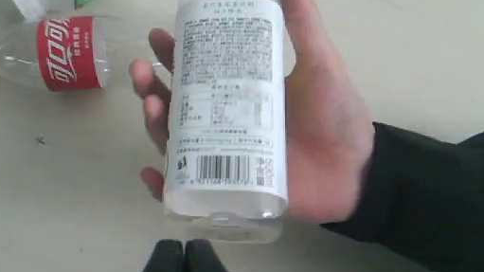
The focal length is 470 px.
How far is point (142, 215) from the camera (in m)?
0.40
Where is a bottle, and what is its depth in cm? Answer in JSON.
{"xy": [225, 189], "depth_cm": 19.5}
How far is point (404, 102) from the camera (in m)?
0.42
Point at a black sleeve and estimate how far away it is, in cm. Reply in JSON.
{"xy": [421, 209], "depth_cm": 26.4}
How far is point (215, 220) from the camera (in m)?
0.20
